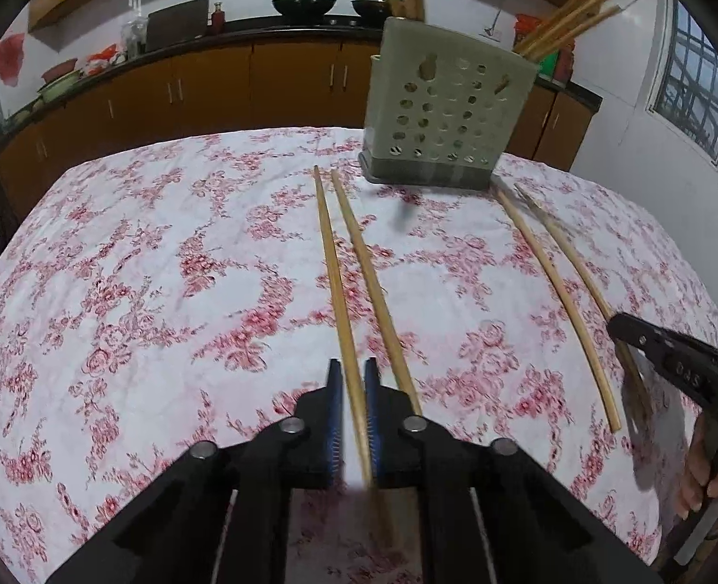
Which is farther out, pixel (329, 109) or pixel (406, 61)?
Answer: pixel (329, 109)
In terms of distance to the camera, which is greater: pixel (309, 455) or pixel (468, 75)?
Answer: pixel (468, 75)
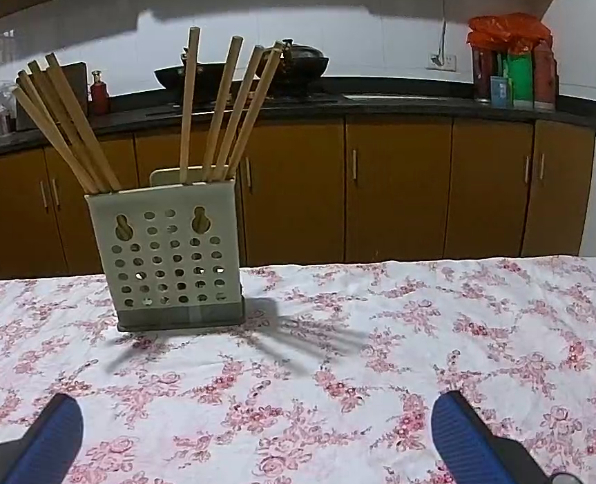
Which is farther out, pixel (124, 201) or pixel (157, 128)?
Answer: pixel (157, 128)
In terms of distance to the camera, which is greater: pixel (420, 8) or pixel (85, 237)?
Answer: pixel (420, 8)
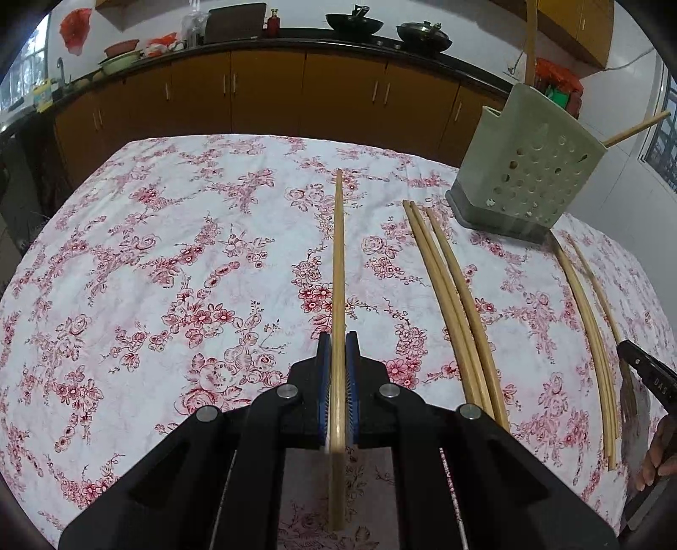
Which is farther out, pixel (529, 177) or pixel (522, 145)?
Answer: pixel (529, 177)
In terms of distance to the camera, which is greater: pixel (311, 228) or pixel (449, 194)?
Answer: pixel (449, 194)
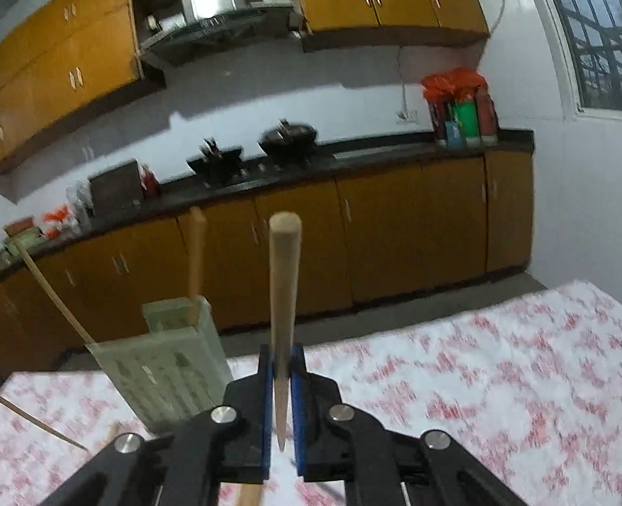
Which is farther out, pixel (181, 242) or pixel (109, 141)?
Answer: pixel (109, 141)
